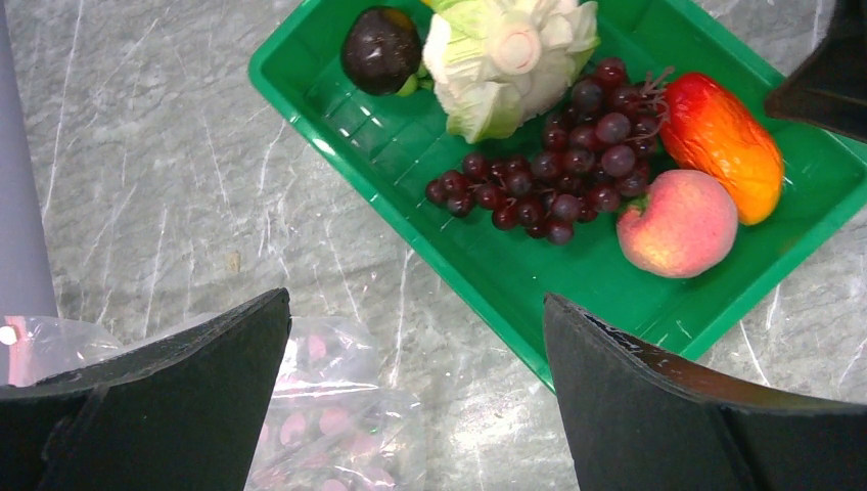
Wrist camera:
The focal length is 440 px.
What is the distance that the fingertips are from the peach at [676, 224]? Tell me briefly. About 219mm straight-line.
